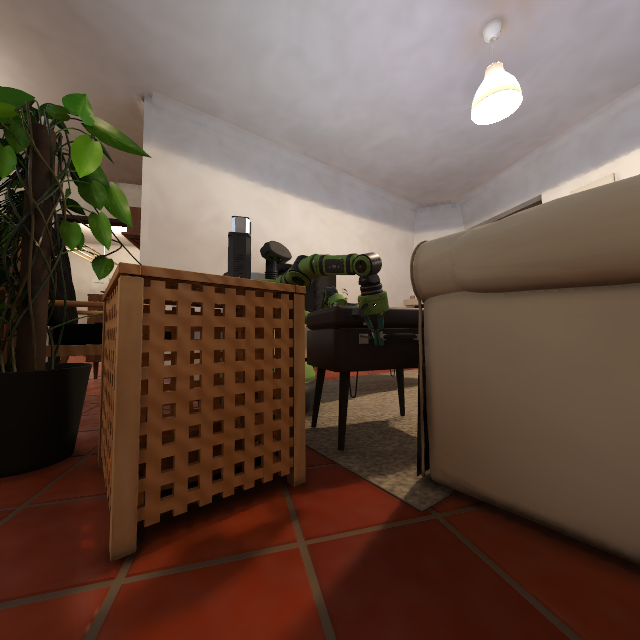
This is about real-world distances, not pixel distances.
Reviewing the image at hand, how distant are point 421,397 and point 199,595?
0.566 metres

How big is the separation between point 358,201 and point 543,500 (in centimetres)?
423.8

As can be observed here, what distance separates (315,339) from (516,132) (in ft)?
12.272

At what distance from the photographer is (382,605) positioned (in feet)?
1.285

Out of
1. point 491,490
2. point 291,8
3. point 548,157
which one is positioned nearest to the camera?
point 491,490

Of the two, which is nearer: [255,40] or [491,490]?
[491,490]

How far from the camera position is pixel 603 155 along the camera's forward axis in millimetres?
2923

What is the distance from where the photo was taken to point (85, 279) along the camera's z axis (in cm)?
676.6

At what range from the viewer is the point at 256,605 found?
1.290 feet

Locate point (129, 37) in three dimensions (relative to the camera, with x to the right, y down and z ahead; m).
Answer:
(-1.427, -2.116, 2.148)

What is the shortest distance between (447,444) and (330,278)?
2998 mm

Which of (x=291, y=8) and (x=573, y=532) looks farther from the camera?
(x=291, y=8)

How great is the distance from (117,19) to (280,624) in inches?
130.41

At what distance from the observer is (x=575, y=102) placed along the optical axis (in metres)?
2.787

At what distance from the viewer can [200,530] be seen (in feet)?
1.797

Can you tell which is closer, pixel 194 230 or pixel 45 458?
pixel 45 458

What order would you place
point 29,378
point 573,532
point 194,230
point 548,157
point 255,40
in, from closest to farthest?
point 573,532 < point 29,378 < point 255,40 < point 194,230 < point 548,157

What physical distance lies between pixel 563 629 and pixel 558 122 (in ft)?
14.058

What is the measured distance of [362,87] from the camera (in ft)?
8.522

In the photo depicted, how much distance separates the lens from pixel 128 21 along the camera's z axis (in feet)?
6.693

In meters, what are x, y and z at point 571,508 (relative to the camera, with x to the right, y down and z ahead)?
(0.432, 0.324, 0.493)

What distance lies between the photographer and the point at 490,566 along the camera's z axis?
1.504ft

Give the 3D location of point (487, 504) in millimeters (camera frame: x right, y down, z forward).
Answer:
(366, 404, 627)
